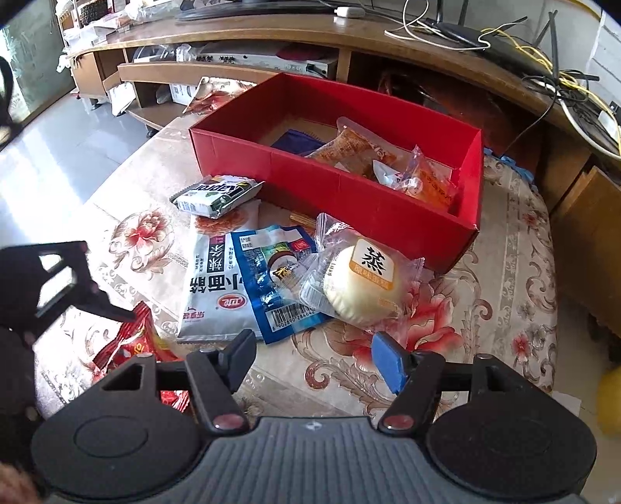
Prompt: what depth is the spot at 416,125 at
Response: 0.316 metres.

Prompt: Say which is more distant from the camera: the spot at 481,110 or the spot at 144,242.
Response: The spot at 481,110.

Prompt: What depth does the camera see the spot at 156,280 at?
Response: 0.238 metres.

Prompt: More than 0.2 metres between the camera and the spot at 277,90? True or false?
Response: True.

